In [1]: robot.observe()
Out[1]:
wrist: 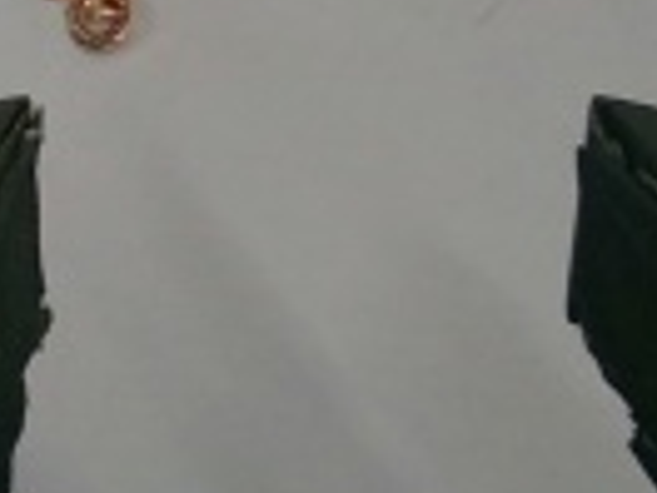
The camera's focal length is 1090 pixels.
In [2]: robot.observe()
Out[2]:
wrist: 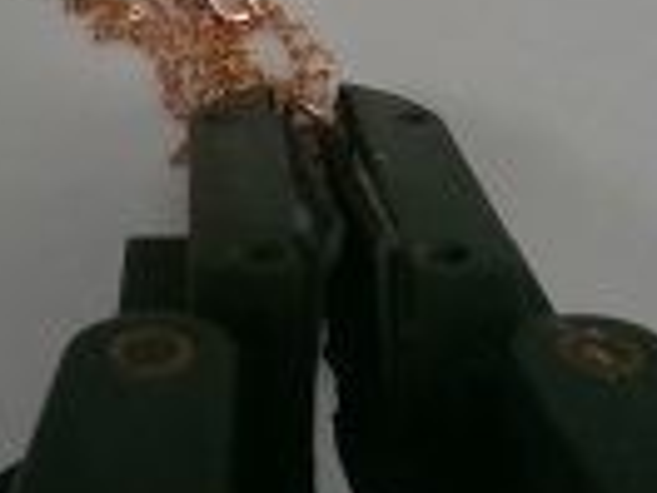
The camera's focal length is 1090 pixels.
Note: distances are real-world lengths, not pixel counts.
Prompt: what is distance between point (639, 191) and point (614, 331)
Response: 4.5 cm.

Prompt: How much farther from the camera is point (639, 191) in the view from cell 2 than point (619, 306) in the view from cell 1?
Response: 2.1 cm.

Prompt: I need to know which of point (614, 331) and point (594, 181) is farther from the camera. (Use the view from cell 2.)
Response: Point (594, 181).

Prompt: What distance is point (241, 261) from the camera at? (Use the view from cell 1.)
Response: 18.1 cm.

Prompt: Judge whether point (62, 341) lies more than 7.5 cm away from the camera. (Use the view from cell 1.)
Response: Yep.

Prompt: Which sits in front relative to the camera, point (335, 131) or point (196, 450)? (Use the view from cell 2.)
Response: Point (196, 450).

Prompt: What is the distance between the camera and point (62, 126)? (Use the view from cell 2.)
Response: 11.3 cm.

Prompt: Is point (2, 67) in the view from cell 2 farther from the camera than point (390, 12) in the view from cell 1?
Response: Nope.

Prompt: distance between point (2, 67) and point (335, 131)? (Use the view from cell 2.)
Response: 3.6 cm.

